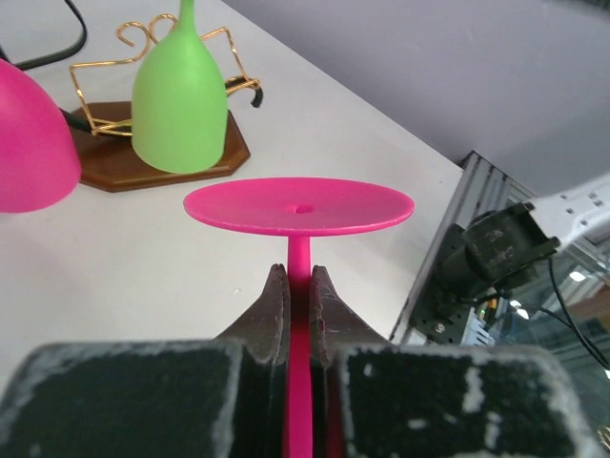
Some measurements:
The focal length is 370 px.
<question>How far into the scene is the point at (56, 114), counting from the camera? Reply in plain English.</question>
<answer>The depth of the point at (56, 114) is 26.7 centimetres.</answer>
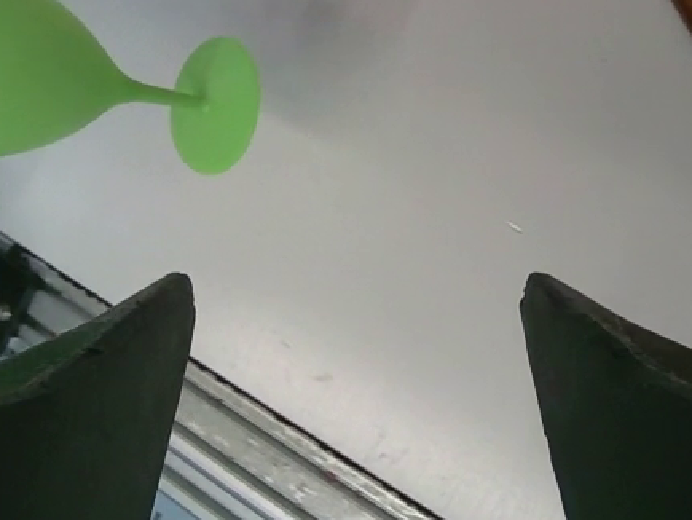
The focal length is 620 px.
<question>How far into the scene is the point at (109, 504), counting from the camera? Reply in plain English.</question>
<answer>The depth of the point at (109, 504) is 10.2 centimetres.</answer>
